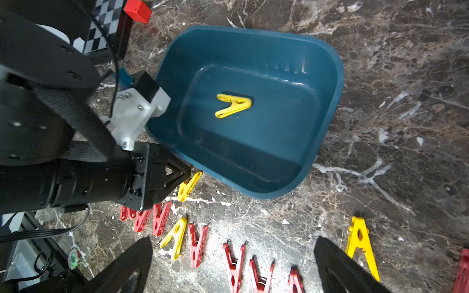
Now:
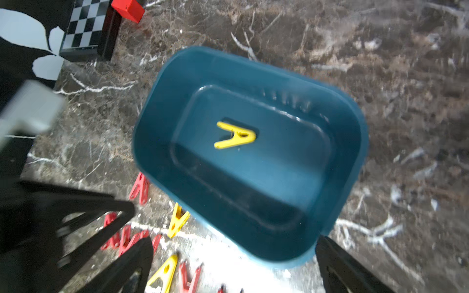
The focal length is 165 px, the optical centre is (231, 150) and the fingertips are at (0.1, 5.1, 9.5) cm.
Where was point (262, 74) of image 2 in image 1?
[253, 41]
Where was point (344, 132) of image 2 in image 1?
[328, 82]
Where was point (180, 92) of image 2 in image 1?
[183, 74]
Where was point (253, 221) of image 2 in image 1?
[253, 176]
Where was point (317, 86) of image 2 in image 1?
[300, 39]
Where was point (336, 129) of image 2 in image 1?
[322, 82]
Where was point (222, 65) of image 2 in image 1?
[218, 39]
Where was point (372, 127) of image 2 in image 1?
[358, 81]
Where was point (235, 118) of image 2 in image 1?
[232, 90]
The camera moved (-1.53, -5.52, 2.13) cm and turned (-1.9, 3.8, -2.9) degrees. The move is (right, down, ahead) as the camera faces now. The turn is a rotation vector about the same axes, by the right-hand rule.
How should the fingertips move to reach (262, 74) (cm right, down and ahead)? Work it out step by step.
Same point in image 1: (253, 41)
Lens distortion: small
Without the rotation = (253, 41) rotated by (1.9, -3.8, 2.9) degrees = (248, 35)
Disparity in y = 35 - 74 = -39 px
Pixels from centre = 35 - 150 = -115 px
Depth = (focal length * move down - pixels from centre * move ahead) / disparity = (165 * (-5.52) - (-115) * 2.13) / (-39) = (-910.8 - (-244.95)) / (-39) = -665.85 / (-39) = 17.1 cm
Right of the camera ≈ 3.1 cm
Down from the camera ≈ -7.3 cm
Offset = (right, down, depth) - fingertips = (3.1, -7.3, 17.1) - (0.1, 5.1, 9.5) = (3.0, -12.4, 7.6) cm
Between the fingers? no
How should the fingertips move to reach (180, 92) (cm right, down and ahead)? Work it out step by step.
Same point in image 1: (183, 74)
Lens distortion: small
Without the rotation = (183, 74) rotated by (1.9, -3.8, 2.9) degrees = (174, 63)
Disparity in y = 63 - 92 = -29 px
Pixels from centre = 63 - 150 = -87 px
Depth = (focal length * move down - pixels from centre * move ahead) / disparity = (165 * (-5.52) - (-87) * 2.13) / (-29) = (-910.8 - (-185.31)) / (-29) = -725.49 / (-29) = 25.0 cm
Right of the camera ≈ -7.9 cm
Down from the camera ≈ -8.2 cm
Offset = (right, down, depth) - fingertips = (-7.9, -8.2, 25.0) - (0.1, 5.1, 9.5) = (-8.0, -13.3, 15.5) cm
Between the fingers? no
